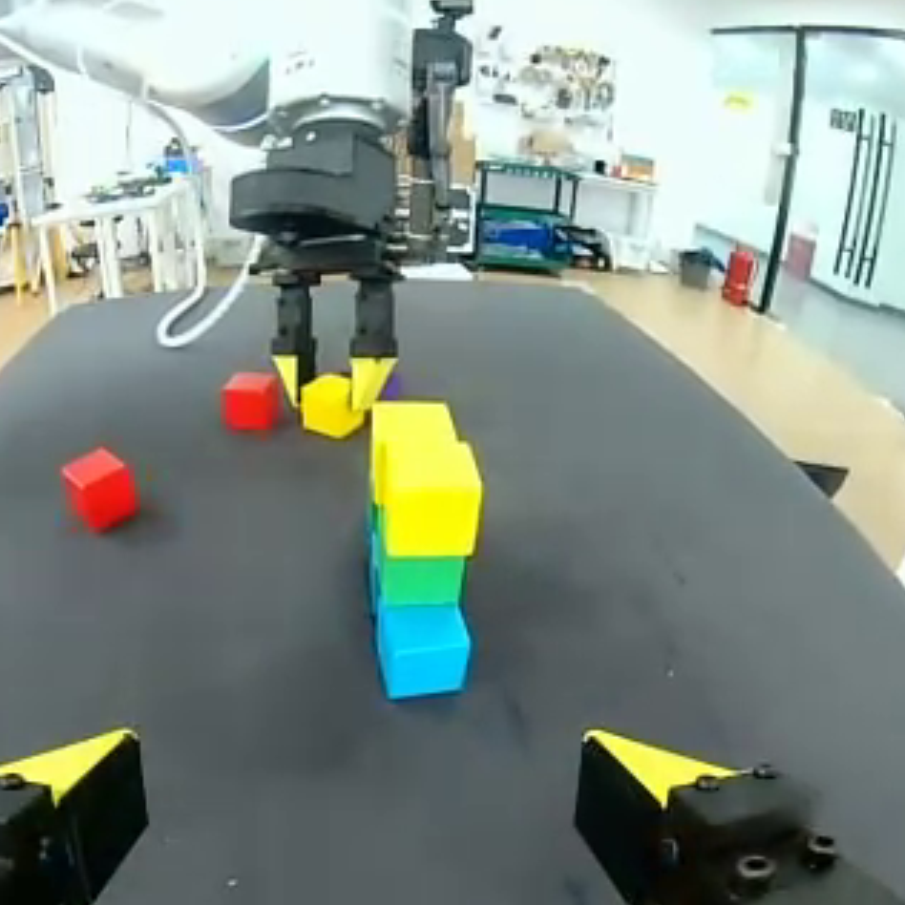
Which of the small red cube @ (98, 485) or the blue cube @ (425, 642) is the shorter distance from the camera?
blue cube

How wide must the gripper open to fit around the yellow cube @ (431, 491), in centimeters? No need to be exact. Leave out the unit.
3

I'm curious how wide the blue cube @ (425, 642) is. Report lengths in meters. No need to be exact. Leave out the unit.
0.03

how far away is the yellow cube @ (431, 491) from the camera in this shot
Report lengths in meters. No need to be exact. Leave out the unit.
0.19

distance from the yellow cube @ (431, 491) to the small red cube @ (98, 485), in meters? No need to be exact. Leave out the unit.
0.20

